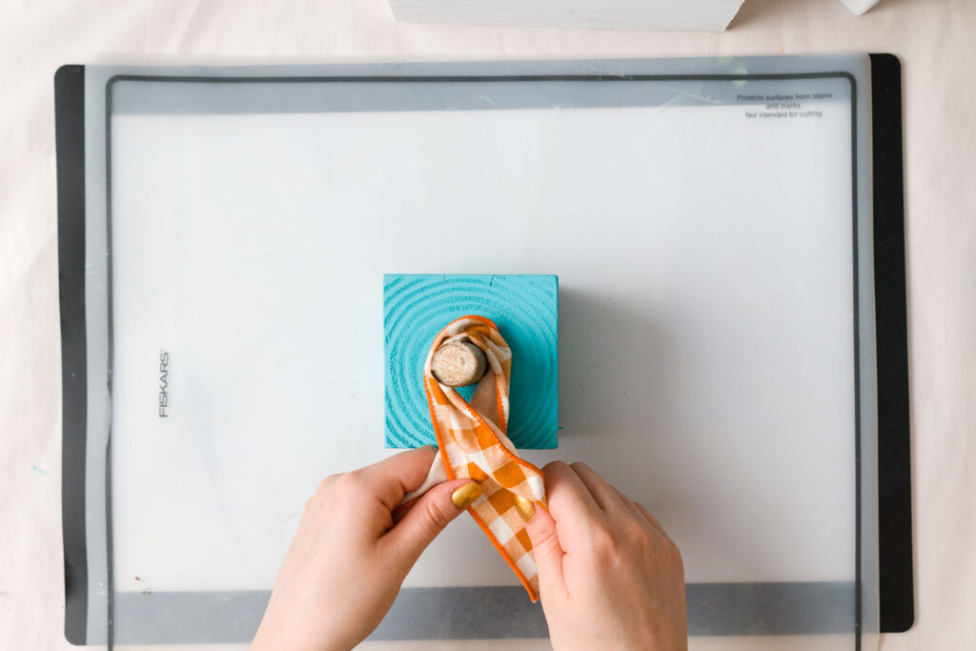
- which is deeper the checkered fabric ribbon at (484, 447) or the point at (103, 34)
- The point at (103, 34).
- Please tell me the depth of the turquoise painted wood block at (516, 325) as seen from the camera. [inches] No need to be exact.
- 15 in.
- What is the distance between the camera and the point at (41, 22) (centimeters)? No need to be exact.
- 45 cm.
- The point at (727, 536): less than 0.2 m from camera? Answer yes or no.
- No.
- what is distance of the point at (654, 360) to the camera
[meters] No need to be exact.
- 0.45 m.
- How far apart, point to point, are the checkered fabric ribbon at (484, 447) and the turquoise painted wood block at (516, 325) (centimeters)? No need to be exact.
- 7 cm.
